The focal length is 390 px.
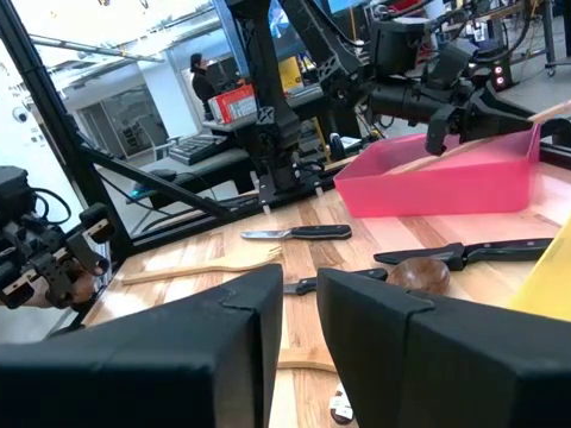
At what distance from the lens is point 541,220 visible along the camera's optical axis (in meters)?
0.439

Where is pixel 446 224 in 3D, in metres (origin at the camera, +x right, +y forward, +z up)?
(0.204, 0.500, -0.013)

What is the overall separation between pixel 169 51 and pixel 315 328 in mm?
5243

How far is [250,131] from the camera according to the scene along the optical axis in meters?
1.087

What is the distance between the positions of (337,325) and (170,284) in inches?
21.35

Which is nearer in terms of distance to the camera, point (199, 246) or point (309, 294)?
point (309, 294)

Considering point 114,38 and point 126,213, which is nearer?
point 126,213

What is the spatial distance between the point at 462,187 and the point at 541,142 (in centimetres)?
21.4

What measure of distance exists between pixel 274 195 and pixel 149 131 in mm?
4670

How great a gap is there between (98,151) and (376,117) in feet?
1.721

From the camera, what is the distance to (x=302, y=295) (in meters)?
0.451

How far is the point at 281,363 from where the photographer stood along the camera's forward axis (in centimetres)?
35.3

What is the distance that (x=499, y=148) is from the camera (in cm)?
57.2

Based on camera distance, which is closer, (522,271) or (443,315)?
(443,315)

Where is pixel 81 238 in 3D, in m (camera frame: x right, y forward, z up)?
(-0.250, 0.462, -0.030)

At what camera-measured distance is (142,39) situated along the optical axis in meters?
4.754

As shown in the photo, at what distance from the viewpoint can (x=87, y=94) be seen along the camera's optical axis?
4.661 meters

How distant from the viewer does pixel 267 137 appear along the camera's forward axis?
28.32 inches

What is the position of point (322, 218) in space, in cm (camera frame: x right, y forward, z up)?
(6.1, 65.0, -0.7)

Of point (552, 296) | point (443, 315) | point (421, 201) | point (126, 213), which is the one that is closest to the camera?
point (443, 315)

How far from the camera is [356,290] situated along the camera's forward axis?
80 mm

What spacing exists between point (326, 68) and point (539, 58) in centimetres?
569.9

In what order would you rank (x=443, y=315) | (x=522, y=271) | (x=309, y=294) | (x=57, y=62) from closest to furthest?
(x=443, y=315) < (x=522, y=271) < (x=309, y=294) < (x=57, y=62)
